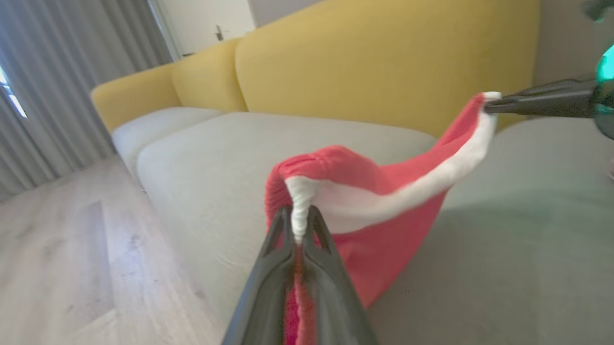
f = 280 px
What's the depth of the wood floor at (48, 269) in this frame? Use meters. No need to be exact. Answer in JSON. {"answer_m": 1.11}
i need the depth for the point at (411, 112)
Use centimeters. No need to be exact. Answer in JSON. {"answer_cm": 71}
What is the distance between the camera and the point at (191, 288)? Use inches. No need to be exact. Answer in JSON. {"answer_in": 33}
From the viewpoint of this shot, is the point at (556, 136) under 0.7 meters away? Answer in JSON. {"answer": true}
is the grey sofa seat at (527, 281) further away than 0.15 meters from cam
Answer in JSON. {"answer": true}
